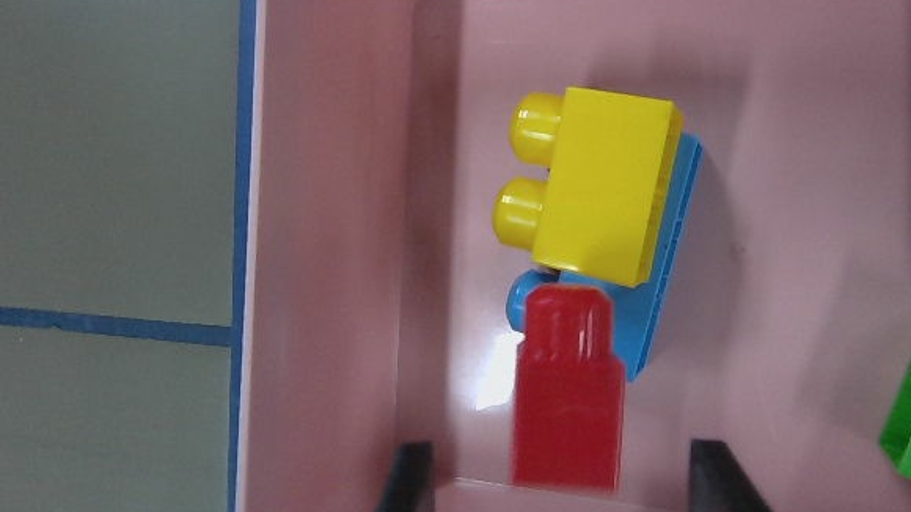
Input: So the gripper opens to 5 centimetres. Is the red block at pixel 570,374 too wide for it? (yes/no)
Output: no
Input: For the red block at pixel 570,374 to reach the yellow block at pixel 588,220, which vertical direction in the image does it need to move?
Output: up
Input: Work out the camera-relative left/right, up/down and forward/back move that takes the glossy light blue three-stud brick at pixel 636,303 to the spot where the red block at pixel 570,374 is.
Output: left: 3.0 centimetres, down: 1.3 centimetres and back: 6.0 centimetres
